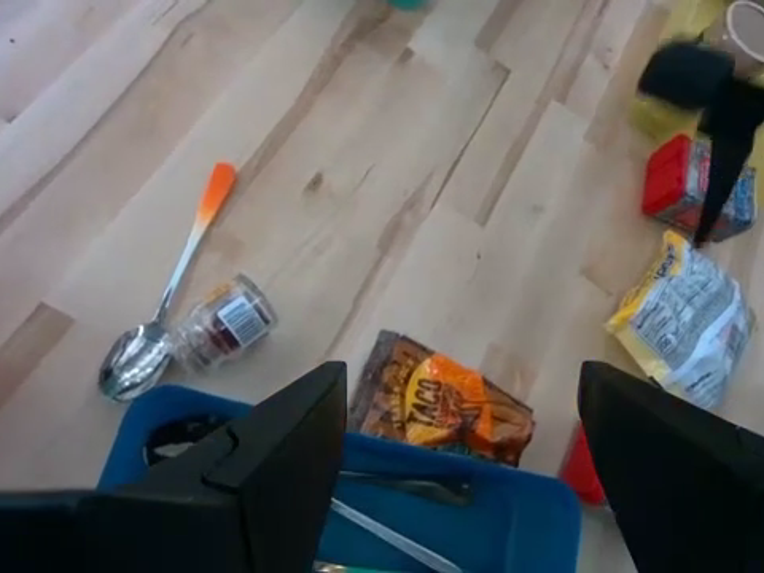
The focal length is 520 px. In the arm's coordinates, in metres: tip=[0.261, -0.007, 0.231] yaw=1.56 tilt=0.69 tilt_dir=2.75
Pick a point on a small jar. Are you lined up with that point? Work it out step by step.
Small jar: at (223, 319)
Going straight down, the gripper lands at: (328, 422)
Offset right in the image ≈ -0.068 m
Offset up in the image ≈ 0.055 m
Image right, in the arm's axes = (cos(yaw), sin(yaw)) = (cos(1.56), sin(1.56)) = (0.011, 1.000)
Image up, in the arm's axes = (-sin(yaw), cos(yaw)) = (-1.000, 0.011)
Move = offset right * image right + offset up * image up = -0.068 * (0.011, 1.000) + 0.055 * (-1.000, 0.011) = (-0.056, -0.067) m
New position = tip + move = (0.261, -0.007) + (-0.056, -0.067) = (0.205, -0.074) m
Distance to move = sqrt((-0.056)^2 + (-0.067)^2) = 0.087 m
Lined up (within 0.02 m)? 0.087 >= 0.02, so no
